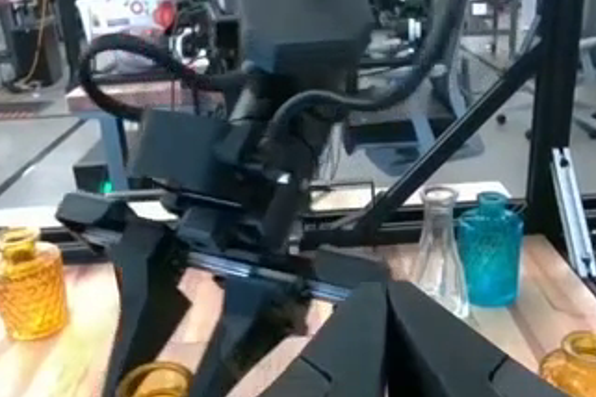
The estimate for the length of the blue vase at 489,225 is 0.11 metres.
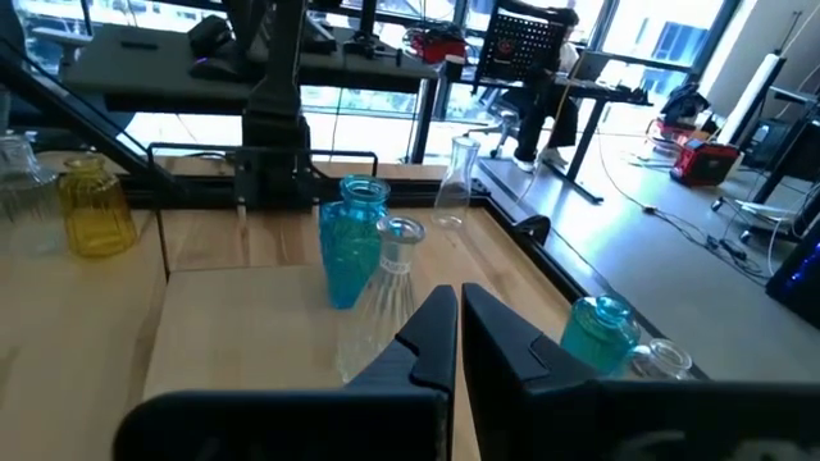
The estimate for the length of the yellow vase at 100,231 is 0.12 metres.
